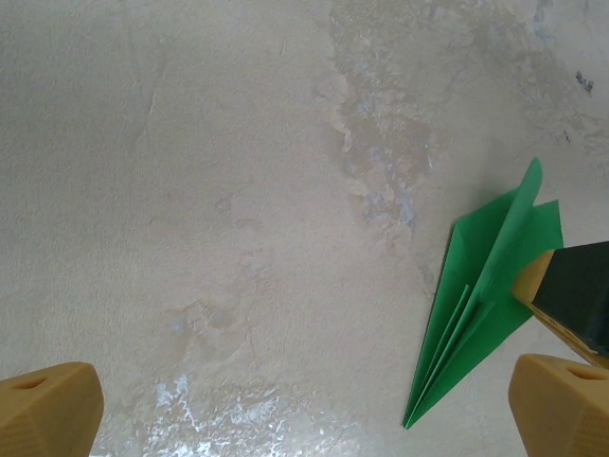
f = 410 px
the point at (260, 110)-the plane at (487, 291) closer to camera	The point at (260, 110)
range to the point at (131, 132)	19 cm
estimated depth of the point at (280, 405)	22 cm
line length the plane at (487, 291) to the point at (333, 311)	12 cm
